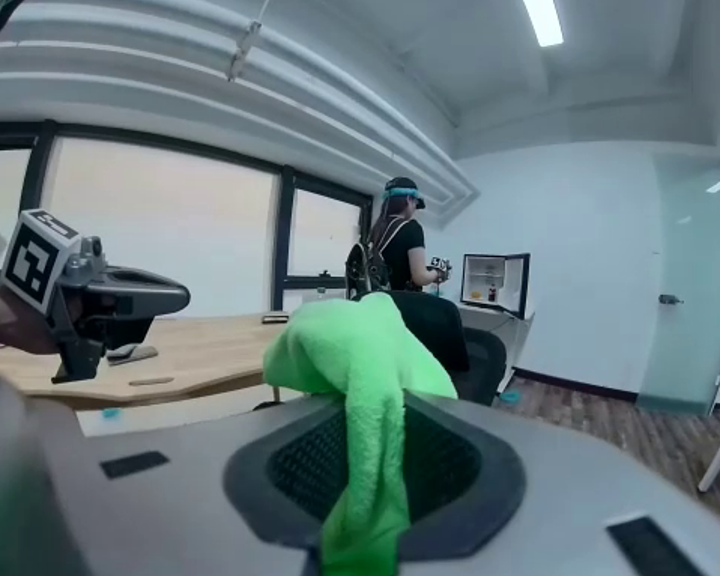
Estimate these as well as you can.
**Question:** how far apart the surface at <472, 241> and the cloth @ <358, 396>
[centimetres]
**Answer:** 264

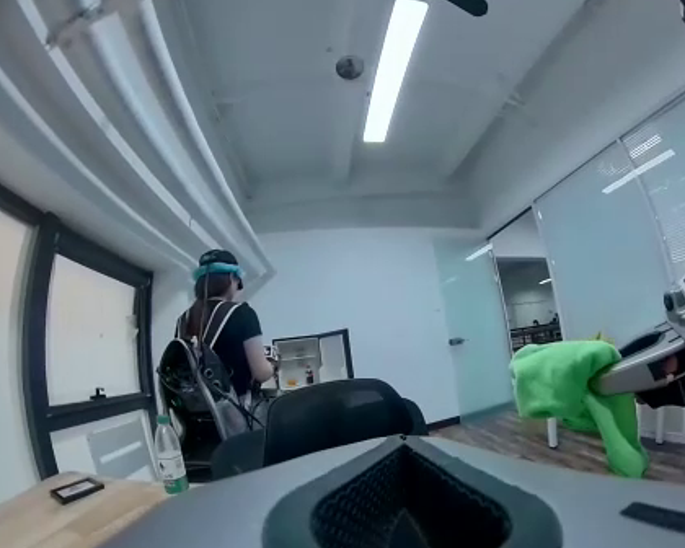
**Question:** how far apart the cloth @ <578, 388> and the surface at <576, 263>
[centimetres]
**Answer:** 233

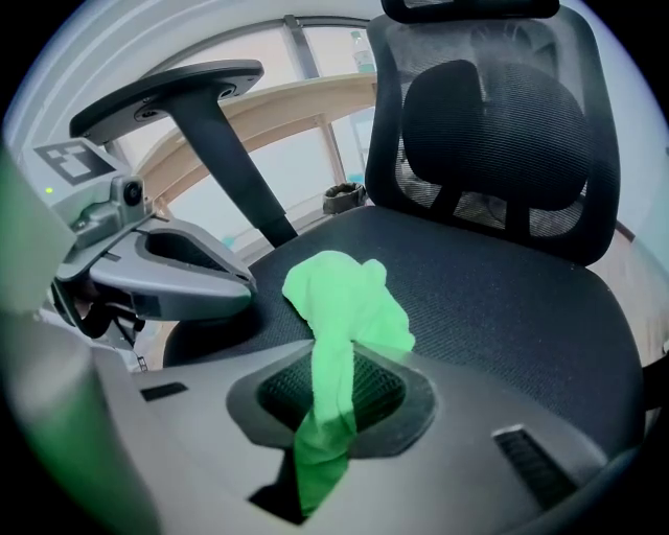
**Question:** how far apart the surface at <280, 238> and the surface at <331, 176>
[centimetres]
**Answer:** 135

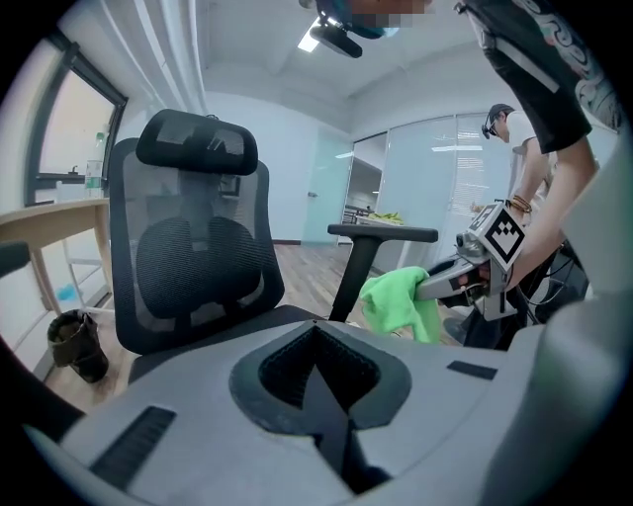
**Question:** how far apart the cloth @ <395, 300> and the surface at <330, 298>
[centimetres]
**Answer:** 121

